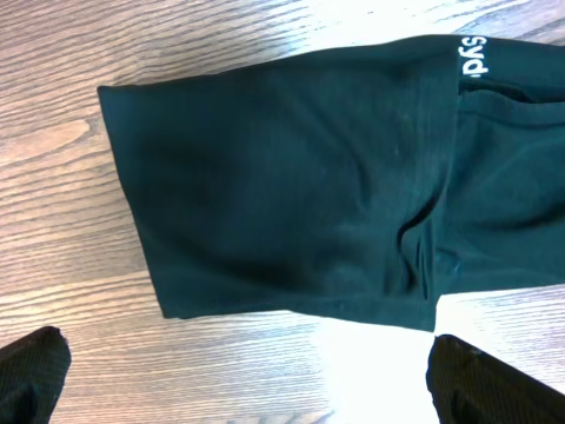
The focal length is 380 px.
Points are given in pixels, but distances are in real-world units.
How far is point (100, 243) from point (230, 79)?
161 mm

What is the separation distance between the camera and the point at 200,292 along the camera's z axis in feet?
0.960

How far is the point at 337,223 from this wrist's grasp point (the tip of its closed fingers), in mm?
181

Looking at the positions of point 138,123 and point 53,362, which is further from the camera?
point 138,123

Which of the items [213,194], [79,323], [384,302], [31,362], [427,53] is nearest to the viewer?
[31,362]

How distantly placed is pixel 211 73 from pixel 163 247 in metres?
0.129

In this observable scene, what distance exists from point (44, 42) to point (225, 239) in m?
0.181

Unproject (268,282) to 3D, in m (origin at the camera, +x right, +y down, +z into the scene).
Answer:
(-0.011, 0.052, 0.284)

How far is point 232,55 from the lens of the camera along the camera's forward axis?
243 millimetres

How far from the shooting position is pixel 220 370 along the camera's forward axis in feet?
1.068

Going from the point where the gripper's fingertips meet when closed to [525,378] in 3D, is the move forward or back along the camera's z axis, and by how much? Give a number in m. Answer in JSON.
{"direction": "back", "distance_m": 0.021}

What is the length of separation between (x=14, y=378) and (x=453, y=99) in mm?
251

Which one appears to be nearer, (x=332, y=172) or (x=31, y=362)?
(x=31, y=362)

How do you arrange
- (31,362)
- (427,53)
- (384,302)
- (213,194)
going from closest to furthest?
(31,362) < (427,53) < (213,194) < (384,302)

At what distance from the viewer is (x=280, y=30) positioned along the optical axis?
0.780 feet

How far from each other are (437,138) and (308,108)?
0.268 feet

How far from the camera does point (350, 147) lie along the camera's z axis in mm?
252

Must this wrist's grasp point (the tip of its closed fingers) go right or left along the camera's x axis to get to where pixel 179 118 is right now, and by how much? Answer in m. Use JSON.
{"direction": "left", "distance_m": 0.060}

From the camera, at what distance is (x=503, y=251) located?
0.275 m

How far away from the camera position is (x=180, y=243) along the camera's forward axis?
0.911 ft

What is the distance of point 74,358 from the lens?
326 millimetres

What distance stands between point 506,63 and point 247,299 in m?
0.229

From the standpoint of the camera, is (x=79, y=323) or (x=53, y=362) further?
(x=79, y=323)

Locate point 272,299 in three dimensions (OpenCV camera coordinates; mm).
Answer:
(-8, 67, 291)

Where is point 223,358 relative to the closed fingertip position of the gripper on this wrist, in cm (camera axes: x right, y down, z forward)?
(-4.1, 9.1, 22.7)

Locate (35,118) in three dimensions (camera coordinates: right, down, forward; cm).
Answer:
(-17.6, -6.7, 25.7)

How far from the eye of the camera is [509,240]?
0.272 meters
